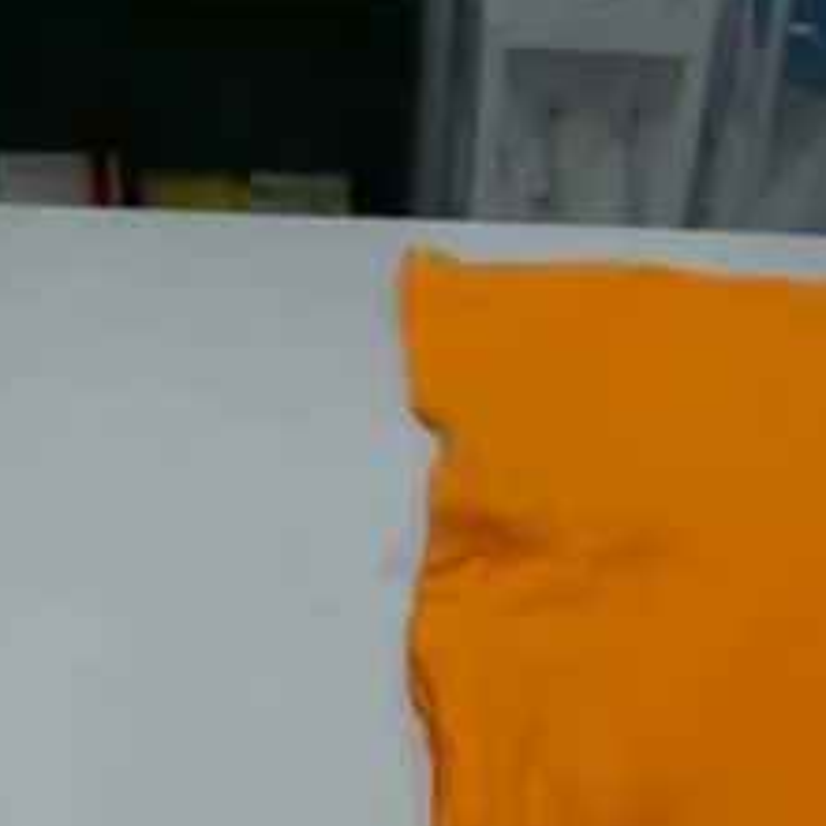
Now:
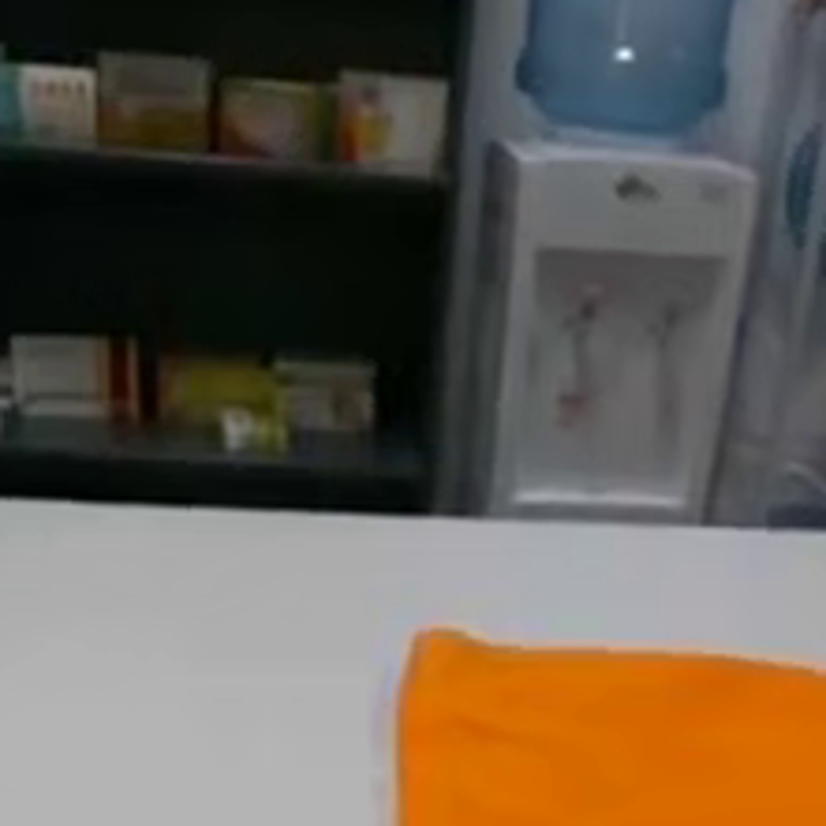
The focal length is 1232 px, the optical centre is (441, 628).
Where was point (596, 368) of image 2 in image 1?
[564, 169]
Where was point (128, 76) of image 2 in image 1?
out of view
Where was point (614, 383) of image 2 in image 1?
[582, 185]
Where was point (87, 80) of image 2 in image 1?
out of view
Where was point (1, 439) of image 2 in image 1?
out of view
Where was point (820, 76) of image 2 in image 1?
out of view
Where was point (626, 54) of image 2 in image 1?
out of view
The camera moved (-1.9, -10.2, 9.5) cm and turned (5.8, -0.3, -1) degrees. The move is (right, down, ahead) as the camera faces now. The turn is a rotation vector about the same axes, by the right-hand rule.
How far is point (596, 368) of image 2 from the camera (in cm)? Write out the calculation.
In image 1: (564, 169)
Lens distortion: small
Corrected for the turn = (564, 169) rotated by (-5.8, 0.3, 1) degrees = (573, 308)
Shift in y = 308 - 368 = -60 px
Pixels from centre = 308 - 628 = -320 px
Depth = (focal length × move down - pixels from centre × move ahead) / shift = (1232 × (-10.2) - (-320) × 9.5) / (-60) = (-12566.4 - (-3040)) / (-60) = -9526.4 / (-60) = 158.8 cm
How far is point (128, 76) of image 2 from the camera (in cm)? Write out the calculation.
In image 1: out of view, so can't triangulate
Estimated depth ≈ 161.7 cm
